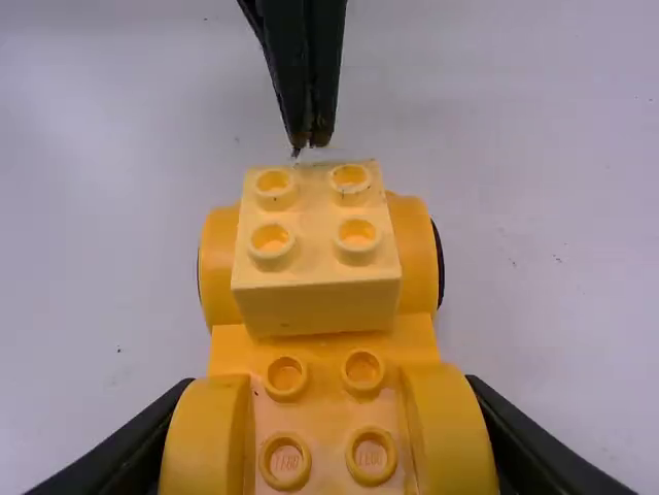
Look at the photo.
### Give me the range from the camera to the pale yellow brick located at (313,229). Round it. Say it as you would aloud.
Three inches.

